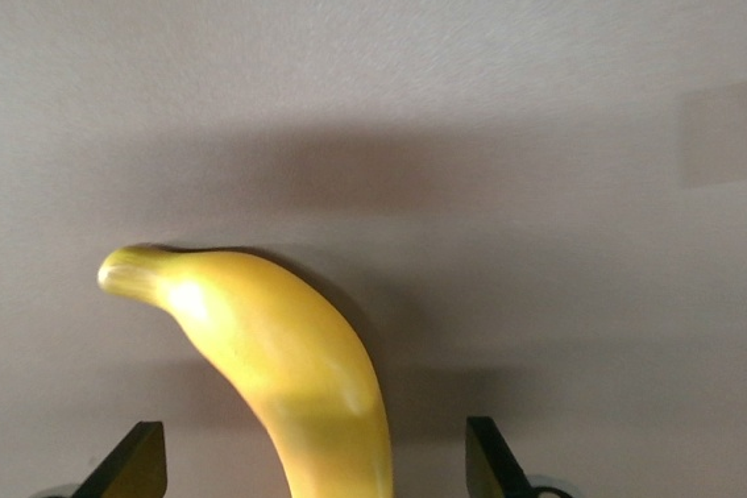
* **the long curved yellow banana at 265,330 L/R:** Left.
